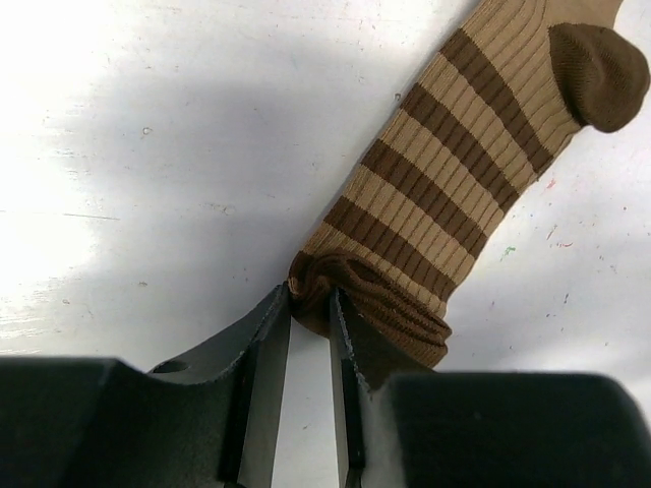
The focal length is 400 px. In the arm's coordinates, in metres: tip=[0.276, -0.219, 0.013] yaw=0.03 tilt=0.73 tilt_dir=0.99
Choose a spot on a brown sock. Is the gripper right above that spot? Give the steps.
Brown sock: at (532, 71)
Going straight down, the gripper lands at: (304, 290)
Error right in the image ≈ 0.105 m
Error up in the image ≈ 0.083 m
Image right, in the arm's axes = (cos(yaw), sin(yaw)) = (cos(0.03), sin(0.03)) = (1.000, 0.030)
Image up, in the arm's axes = (-sin(yaw), cos(yaw)) = (-0.030, 1.000)
Move = error right * image right + error up * image up = 0.105 * (1.000, 0.030) + 0.083 * (-0.030, 1.000) = (0.103, 0.086) m
New position = tip + move = (0.276, -0.219) + (0.103, 0.086) = (0.379, -0.133) m
Length of the move = sqrt(0.103^2 + 0.086^2) = 0.134 m
Lined up (within 0.02 m)? 0.134 >= 0.02, so no
